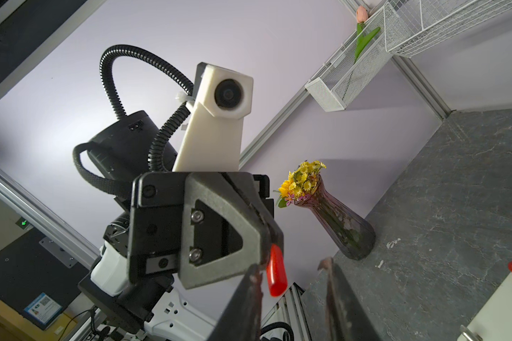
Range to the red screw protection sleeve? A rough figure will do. Around 0.10 metres.
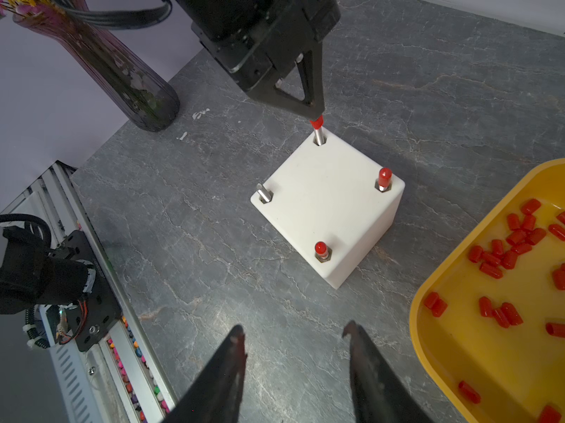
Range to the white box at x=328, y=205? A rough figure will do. Around 0.22 metres.
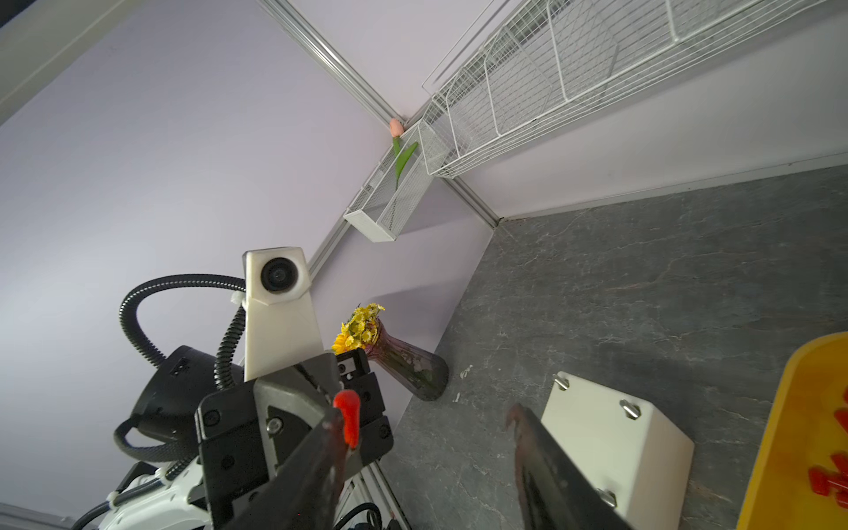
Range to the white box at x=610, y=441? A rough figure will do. Around 0.30 metres.
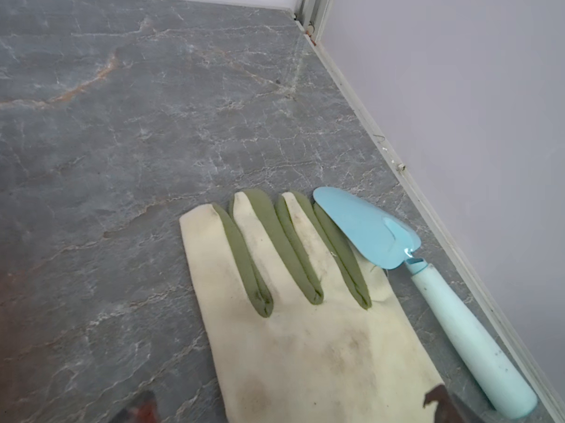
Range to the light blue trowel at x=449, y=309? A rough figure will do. Around 0.22 metres.
